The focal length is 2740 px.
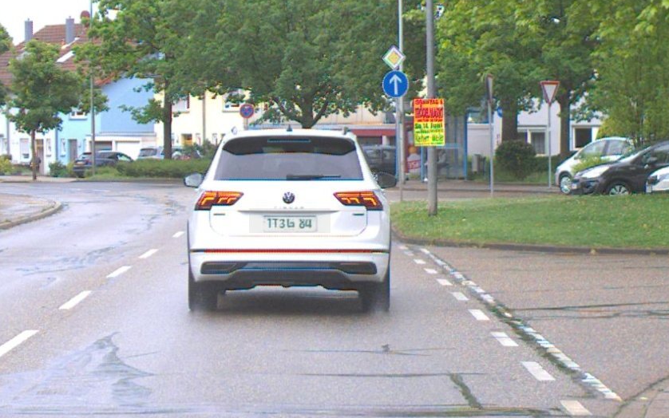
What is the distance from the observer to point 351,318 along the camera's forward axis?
23.3 meters

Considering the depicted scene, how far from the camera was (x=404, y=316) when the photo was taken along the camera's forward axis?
23572 millimetres

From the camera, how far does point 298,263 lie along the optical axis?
76.5 ft

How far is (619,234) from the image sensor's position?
132ft

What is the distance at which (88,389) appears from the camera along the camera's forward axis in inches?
662

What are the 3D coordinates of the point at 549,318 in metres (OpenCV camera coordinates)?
(1.83, 0.93, 23.34)

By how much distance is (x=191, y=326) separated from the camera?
22.3 meters

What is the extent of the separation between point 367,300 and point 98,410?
10477 mm

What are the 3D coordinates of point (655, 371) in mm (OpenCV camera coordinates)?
(2123, 1065, 18152)

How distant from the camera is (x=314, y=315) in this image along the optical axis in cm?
2384

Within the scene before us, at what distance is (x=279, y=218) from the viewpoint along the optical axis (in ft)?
76.1

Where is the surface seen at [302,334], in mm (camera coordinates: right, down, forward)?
(-255, 972, 21291)

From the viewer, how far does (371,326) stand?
73.9 feet

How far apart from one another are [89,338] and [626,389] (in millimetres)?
5635
